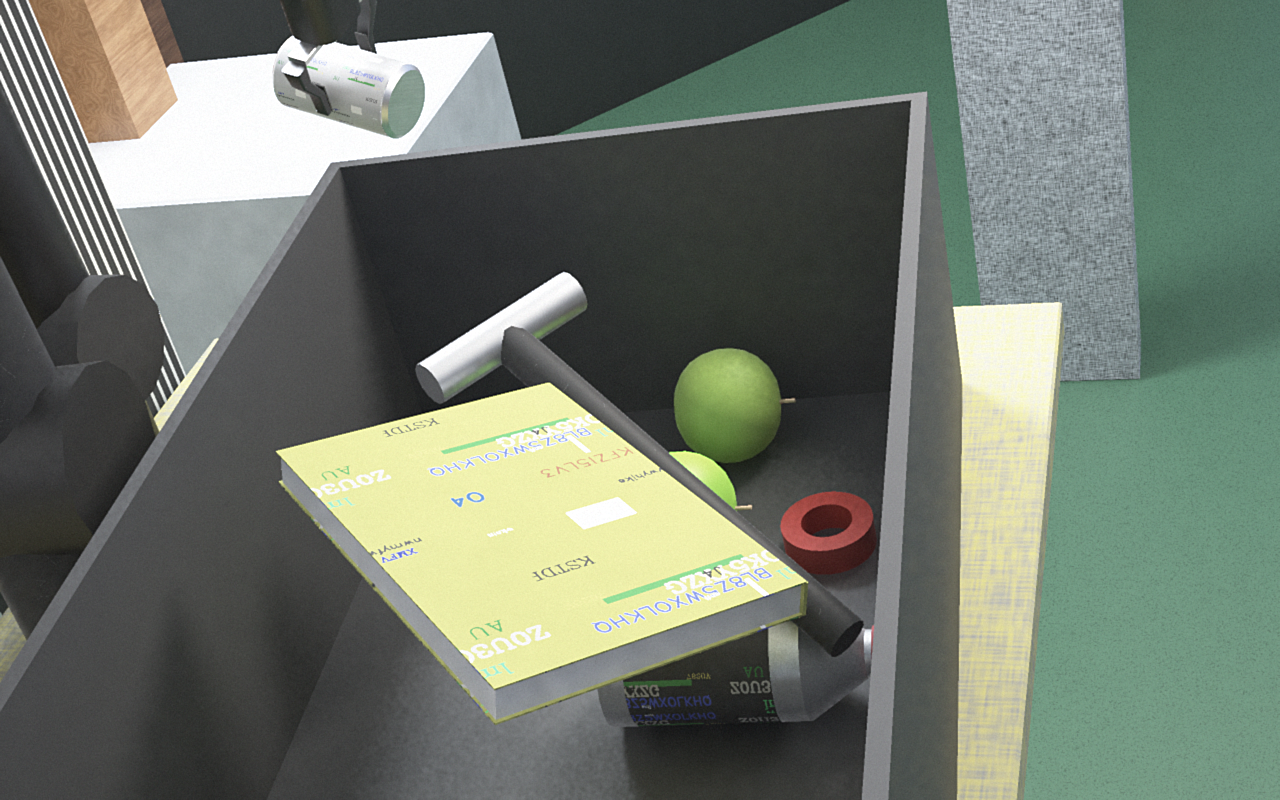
Input: Judging by depth only, is the surface at (888, 655) nearer to the viewer than the book at (536, 547)? Answer in JSON.
Output: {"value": true}
Input: Estimate the distance between the camera and the can at (357, 88). In centimeters, please. Answer in JSON.
Output: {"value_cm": 148.2}
Input: Estimate the distance between the camera and the surface at (269, 758). In centimeters, please. Answer in JSON.
Output: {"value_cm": 100.3}
Input: how far away is the surface at (300, 106) from the camera in this shot
In centimeters, please. Answer in JSON.
Output: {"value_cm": 152.3}
Input: How far from the book at (536, 547) is the can at (357, 88)? In centimeters, please. Answer in JSON.
Output: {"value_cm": 75.2}
Input: From where this photo was taken, how far away is the surface at (971, 492)? In centimeters, please. Answer in JSON.
Output: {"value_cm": 109.8}
